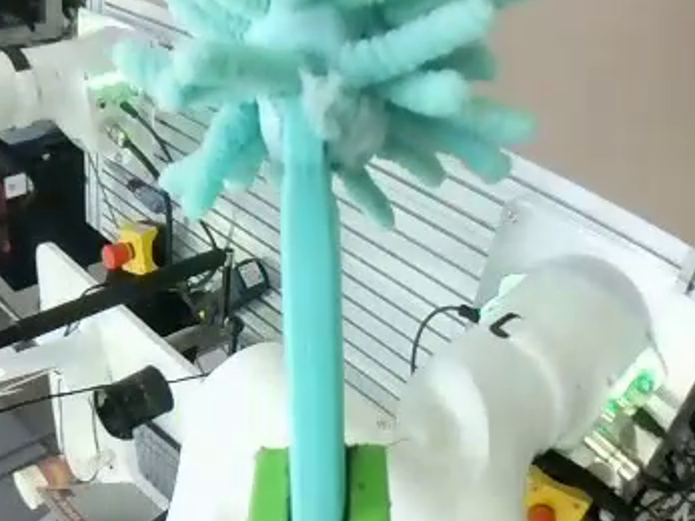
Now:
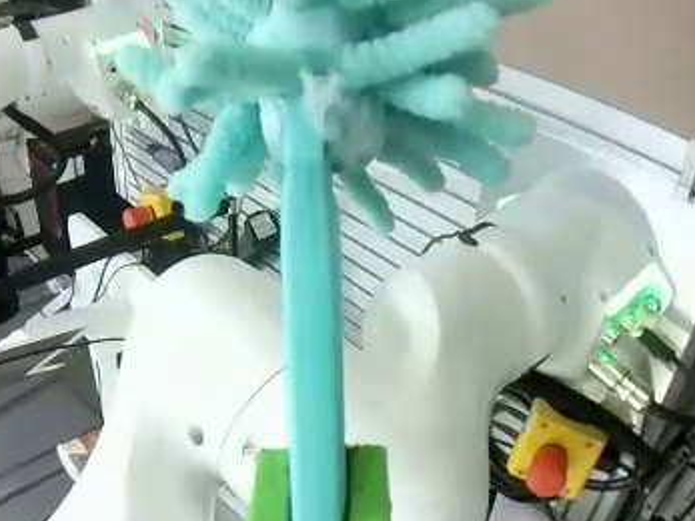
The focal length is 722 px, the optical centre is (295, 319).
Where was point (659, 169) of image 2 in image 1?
[661, 262]
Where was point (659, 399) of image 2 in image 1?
[644, 467]
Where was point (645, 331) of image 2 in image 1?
[639, 409]
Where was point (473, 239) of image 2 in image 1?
[503, 331]
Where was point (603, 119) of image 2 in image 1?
[612, 210]
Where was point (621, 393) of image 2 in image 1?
[614, 464]
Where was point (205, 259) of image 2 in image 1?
[264, 349]
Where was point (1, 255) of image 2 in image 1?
out of view
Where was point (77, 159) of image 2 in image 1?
[30, 174]
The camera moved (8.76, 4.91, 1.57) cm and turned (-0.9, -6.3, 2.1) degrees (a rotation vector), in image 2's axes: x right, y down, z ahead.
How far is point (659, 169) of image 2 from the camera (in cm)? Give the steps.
In image 1: (661, 262)
Lens distortion: too large to triangulate
Estimated depth: about 52.6 cm
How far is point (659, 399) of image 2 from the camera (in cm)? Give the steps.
In image 1: (644, 467)
Lens distortion: too large to triangulate
Estimated depth: about 56.0 cm
